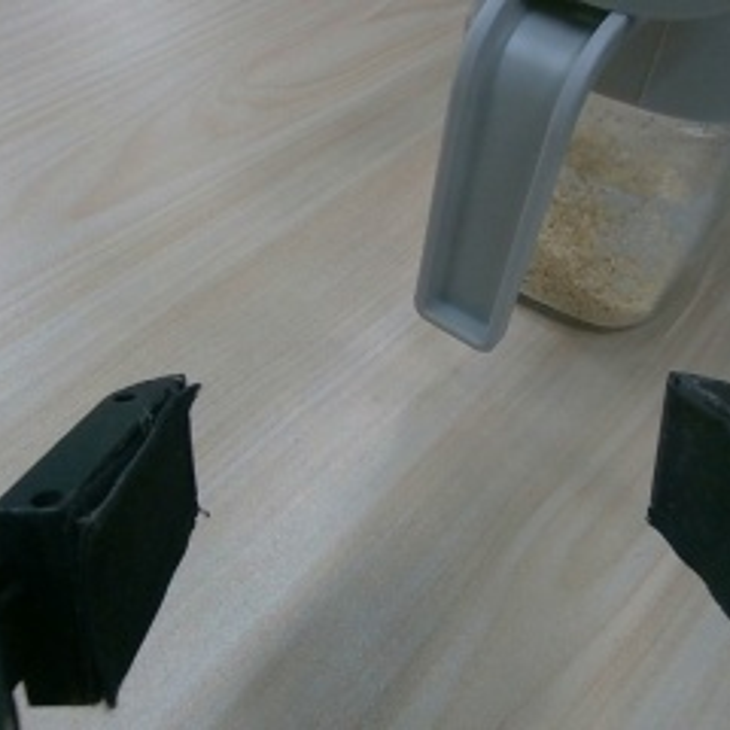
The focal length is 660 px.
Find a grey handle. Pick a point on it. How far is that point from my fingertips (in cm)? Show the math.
Where the fingertips would meet: pixel (430, 409), depth ≈ 11.4 cm
Grey handle: pixel (536, 50), depth ≈ 10.9 cm
Forward = object depth - fingertip depth = 10.9 - 11.4 = -0.5 cm
Right of the fingertips ≈ 1.7 cm
Down from the fingertips ≈ -6.0 cm
Distance = √(forward² + right² + down²) = √((-0.5)² + 1.7² + (-6.0)²) = 6.3 cm
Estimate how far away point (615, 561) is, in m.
0.148
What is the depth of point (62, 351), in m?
0.174
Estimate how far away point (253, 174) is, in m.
0.218
